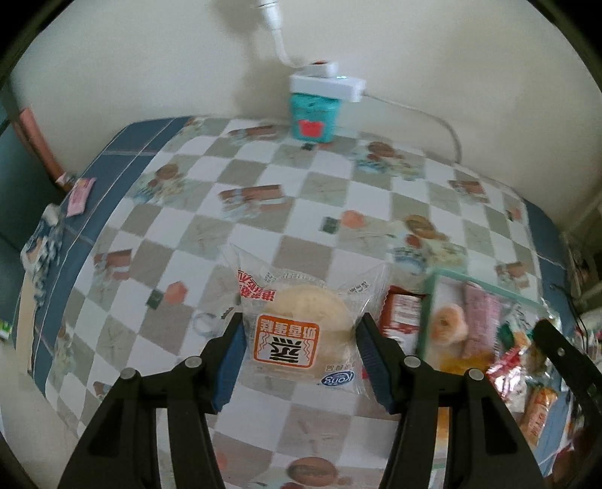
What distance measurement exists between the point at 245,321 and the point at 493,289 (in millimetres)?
310

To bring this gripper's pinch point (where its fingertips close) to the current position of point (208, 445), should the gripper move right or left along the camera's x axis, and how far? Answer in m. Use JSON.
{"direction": "left", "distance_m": 0.024}

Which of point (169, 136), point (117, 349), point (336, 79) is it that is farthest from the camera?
point (169, 136)

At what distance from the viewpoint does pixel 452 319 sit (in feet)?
0.662

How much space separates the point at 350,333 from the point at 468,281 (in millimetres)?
223

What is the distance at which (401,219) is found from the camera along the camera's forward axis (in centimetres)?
30.2

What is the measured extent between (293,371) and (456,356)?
0.201 meters

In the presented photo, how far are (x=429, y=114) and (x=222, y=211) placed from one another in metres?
0.401

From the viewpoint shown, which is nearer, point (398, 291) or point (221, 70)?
point (398, 291)

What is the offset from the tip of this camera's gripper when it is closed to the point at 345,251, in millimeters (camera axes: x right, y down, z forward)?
(55, -43, 146)

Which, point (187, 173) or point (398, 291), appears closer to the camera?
point (398, 291)

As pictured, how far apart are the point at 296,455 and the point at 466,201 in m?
0.455

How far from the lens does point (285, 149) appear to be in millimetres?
367

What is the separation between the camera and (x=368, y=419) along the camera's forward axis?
189 millimetres

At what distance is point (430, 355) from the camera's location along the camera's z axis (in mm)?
215

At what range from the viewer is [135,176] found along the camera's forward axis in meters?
0.344

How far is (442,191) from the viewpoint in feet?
1.096

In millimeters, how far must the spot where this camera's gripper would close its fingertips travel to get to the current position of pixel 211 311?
150

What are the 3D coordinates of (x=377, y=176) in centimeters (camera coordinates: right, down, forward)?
(12.4, -13.1, 33.9)

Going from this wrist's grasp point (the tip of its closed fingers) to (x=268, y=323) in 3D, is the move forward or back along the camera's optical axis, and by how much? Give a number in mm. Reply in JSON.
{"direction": "back", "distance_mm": 25}

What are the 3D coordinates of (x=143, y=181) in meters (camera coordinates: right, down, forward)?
(-0.289, -0.141, 0.337)

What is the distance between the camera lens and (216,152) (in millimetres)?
366

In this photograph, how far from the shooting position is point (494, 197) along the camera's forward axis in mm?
335

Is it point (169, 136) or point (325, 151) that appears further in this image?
point (169, 136)

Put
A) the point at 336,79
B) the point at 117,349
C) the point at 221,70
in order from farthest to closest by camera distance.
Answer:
the point at 221,70
the point at 336,79
the point at 117,349

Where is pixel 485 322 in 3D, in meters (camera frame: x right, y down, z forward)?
(0.213, 0.074, 0.194)

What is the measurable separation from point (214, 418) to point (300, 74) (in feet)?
1.577
